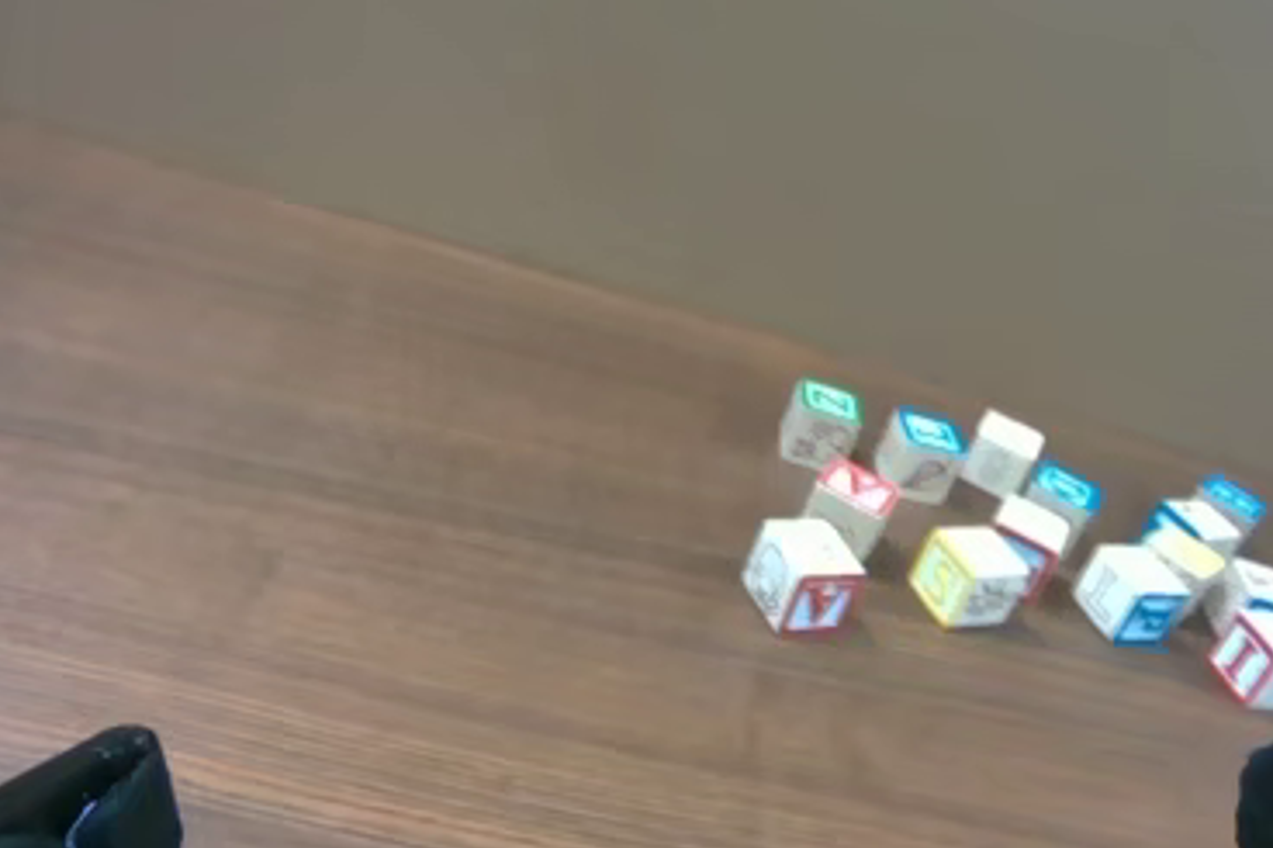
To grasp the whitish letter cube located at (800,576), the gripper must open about 4.4 centimeters.
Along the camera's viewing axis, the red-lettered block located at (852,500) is 45.4 centimeters out.
